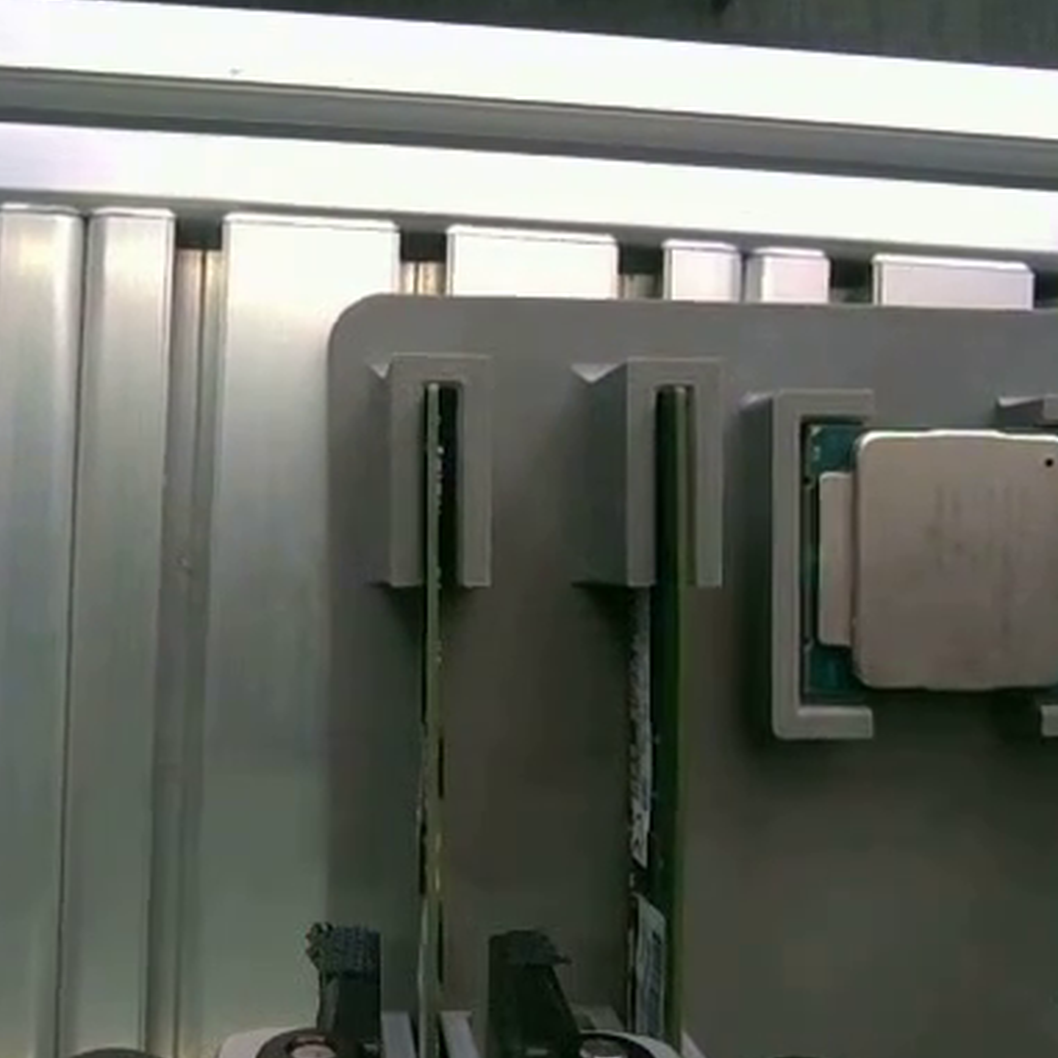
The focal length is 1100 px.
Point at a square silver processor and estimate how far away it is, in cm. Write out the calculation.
Position in the image: (959, 509)
Edges: (963, 431), (963, 690)
Apparent size = 690 - 431 = 259 px
True size: about 4.3 cm
Depth = focal length * true size / apparent size = 1100 * 4.3 / 259 = 18.3 cm
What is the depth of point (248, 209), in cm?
19.4
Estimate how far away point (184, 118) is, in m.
0.196
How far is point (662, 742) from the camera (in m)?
0.170
